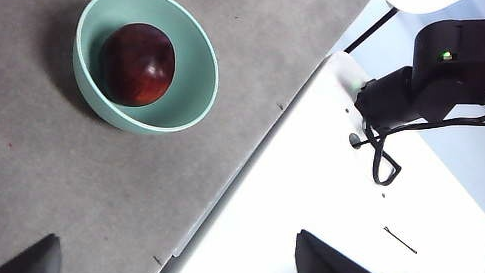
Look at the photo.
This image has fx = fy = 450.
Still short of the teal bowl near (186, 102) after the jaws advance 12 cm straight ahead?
Yes
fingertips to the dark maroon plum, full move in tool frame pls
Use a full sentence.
Seen from the gripper's frame, the fingertips reach the dark maroon plum by moving 3.2 cm to the left, 0.9 cm up and 23.3 cm forward.
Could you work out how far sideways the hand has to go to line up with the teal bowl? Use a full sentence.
The left/right gap between the gripper fingers and the teal bowl measures 0.5 cm to the right.
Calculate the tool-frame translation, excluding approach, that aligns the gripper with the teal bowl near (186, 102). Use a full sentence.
The sideways and vertical offset from the gripper's axis to the teal bowl near (186, 102) is 0.5 cm to the right and 3.6 cm down.
